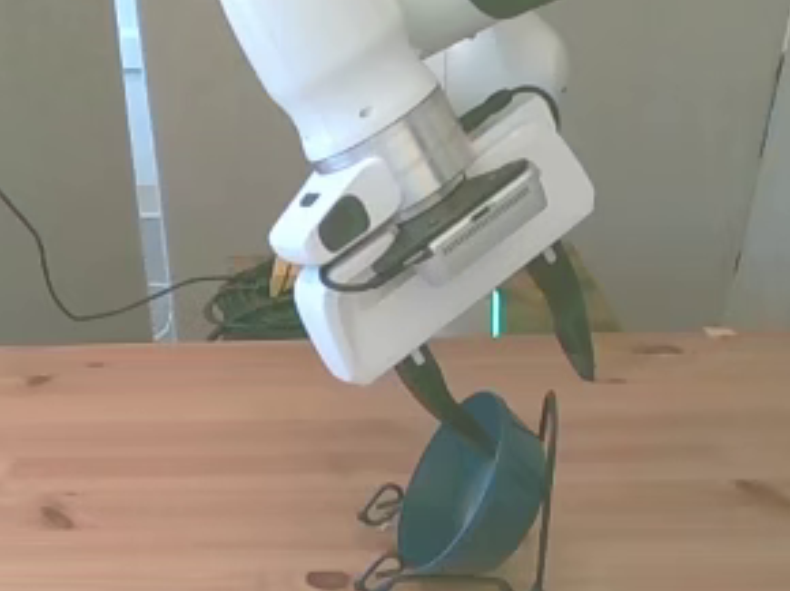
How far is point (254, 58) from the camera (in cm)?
59.4
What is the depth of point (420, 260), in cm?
63.6
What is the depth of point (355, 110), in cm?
58.6
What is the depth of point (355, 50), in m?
0.573
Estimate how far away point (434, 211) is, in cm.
61.9
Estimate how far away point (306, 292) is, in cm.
62.1
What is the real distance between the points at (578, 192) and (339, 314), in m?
0.174
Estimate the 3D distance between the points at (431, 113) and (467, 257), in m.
0.092
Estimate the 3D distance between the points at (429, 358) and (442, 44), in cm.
18.9
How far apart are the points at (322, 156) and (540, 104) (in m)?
0.146
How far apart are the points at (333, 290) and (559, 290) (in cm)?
15.9
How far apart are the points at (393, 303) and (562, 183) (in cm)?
13.1
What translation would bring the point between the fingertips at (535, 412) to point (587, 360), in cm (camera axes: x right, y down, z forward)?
3.2, -3.4, -0.8
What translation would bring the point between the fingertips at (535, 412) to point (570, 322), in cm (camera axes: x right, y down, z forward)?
1.8, -5.8, -1.8
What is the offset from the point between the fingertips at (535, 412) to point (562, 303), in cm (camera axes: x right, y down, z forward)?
1.2, -6.9, -2.2
